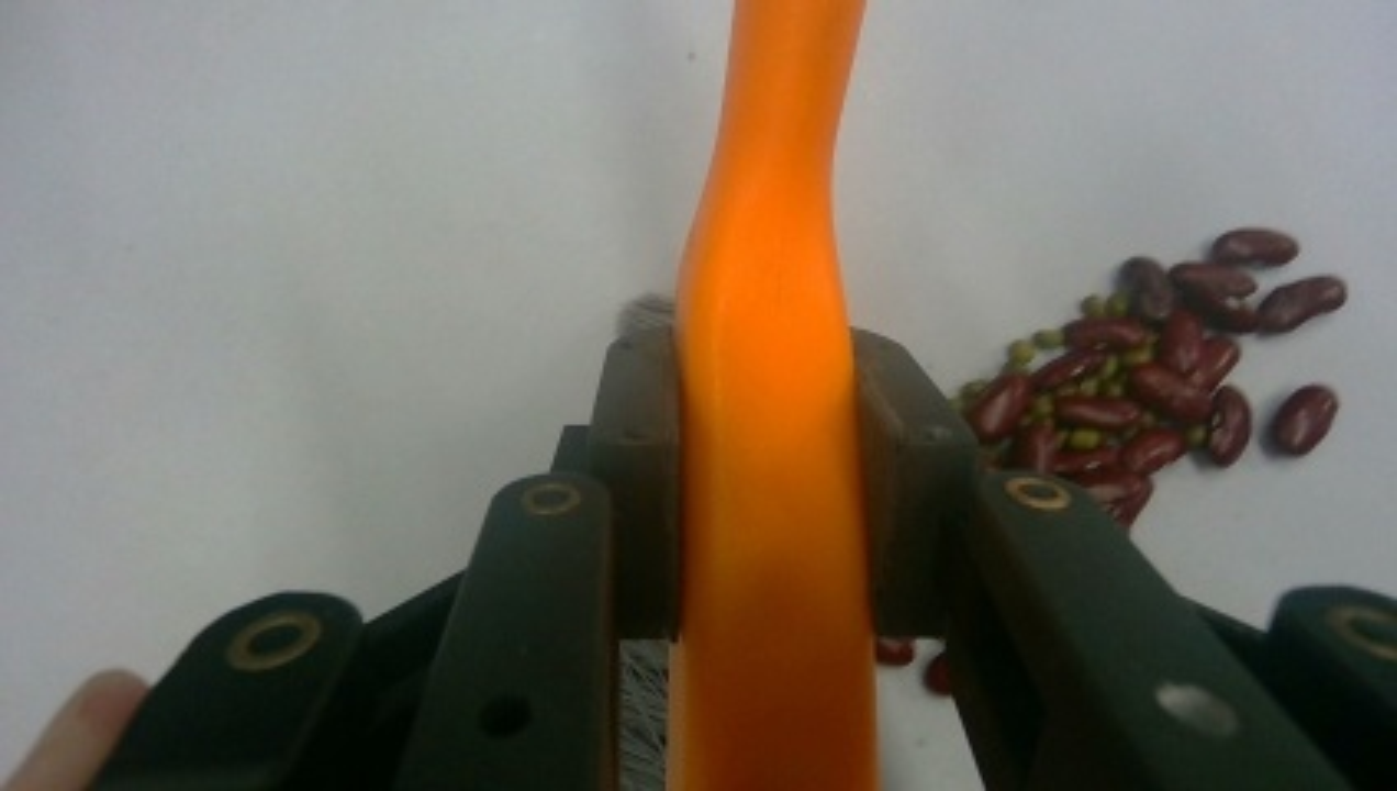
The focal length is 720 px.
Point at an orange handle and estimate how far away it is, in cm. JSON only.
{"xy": [772, 650], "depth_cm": 7.8}
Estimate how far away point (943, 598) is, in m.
0.080
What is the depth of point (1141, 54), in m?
0.160
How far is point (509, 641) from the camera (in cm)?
5.5
